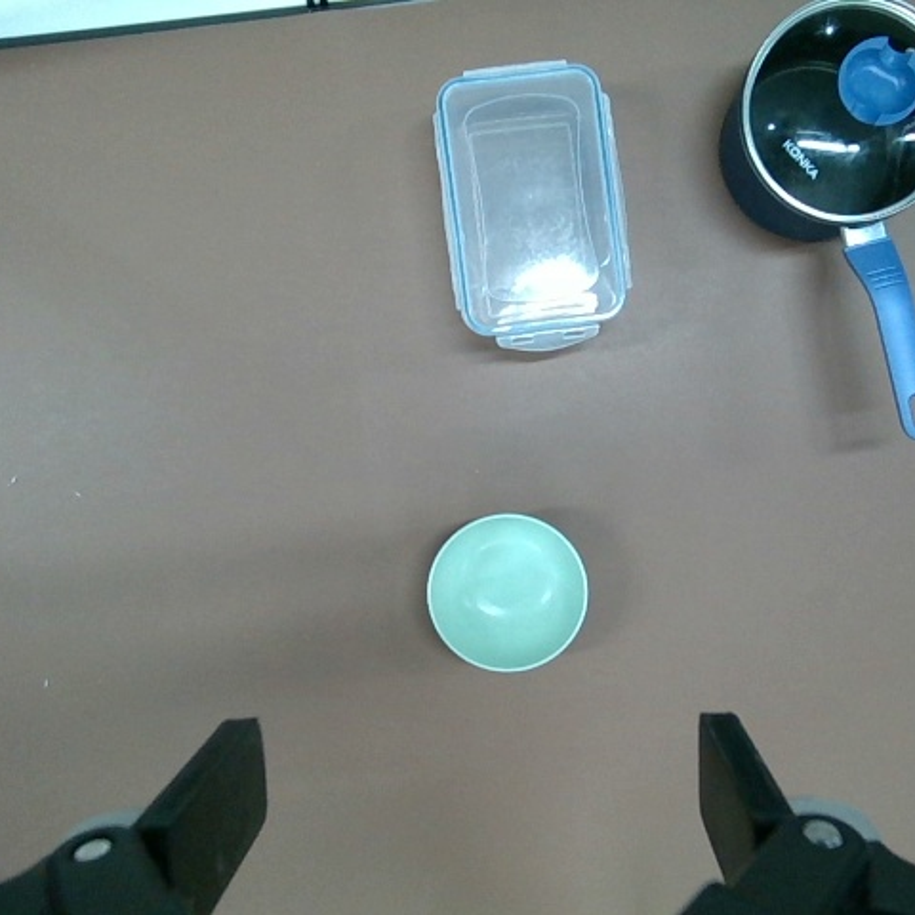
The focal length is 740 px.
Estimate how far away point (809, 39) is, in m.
0.56
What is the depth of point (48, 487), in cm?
65.7
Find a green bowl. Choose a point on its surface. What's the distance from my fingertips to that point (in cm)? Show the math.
Where the fingertips would meet: at (482, 729), depth ≈ 16.4 cm
Green bowl: at (508, 580), depth ≈ 66.3 cm
Ahead = object depth − fingertip depth = 66.3 − 16.4 = 49.9 cm
Right of the fingertips ≈ -1.0 cm
Down from the fingertips ≈ 4.8 cm
Straight-line distance = √(ahead² + right² + down²) = √(49.9² + (-1.0)² + 4.8²) = 50.1 cm
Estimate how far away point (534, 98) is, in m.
0.59
